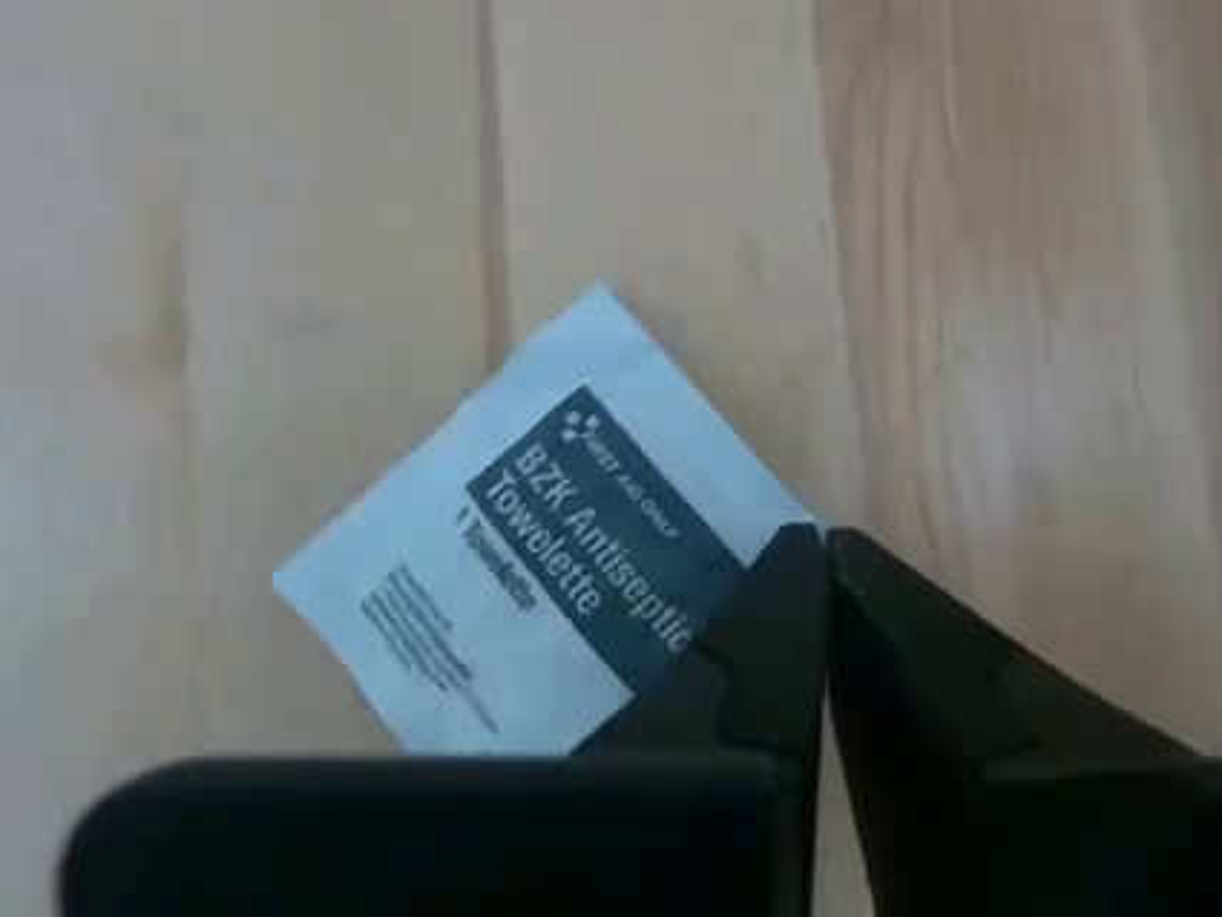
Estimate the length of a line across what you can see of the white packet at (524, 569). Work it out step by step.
Physical size ~ 5.3 cm
Edge pixels: (374, 709), (705, 403)
Size in pixels = sqrt((705 - 374)**2 + (709 - 403)**2) = 451 px
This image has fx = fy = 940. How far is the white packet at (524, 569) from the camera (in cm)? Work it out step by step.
Depth = focal length * physical size / size in pixels = 940 * 5.3 / 451 = 11.0 cm
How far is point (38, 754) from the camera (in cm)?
11.4
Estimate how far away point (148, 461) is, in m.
0.118
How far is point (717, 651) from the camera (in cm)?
7.4
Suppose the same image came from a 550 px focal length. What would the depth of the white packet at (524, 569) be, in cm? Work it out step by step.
Depth = focal length * physical size / size in pixels = 550 * 5.3 / 451 = 6.5 cm
